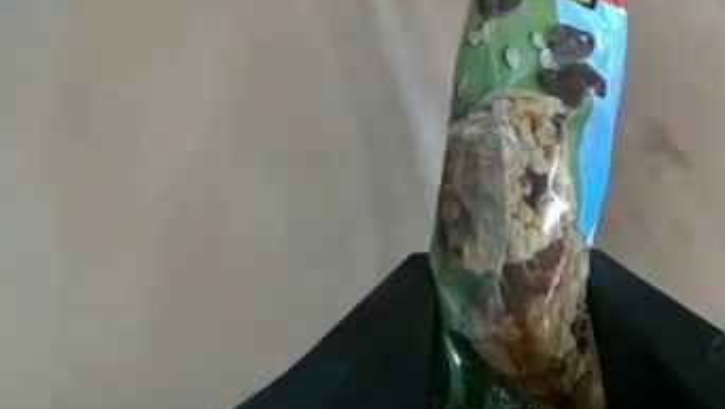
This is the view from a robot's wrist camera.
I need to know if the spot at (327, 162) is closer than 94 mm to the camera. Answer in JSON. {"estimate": false}
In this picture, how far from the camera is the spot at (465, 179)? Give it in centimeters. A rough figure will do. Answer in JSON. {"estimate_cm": 9}
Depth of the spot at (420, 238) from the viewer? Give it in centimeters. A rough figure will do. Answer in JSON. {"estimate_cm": 15}
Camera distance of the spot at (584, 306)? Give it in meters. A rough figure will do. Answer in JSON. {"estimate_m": 0.09}
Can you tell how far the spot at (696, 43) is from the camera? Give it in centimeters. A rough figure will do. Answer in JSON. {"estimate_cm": 15}
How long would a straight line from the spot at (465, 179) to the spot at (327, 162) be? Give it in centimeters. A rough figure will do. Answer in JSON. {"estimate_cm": 8}
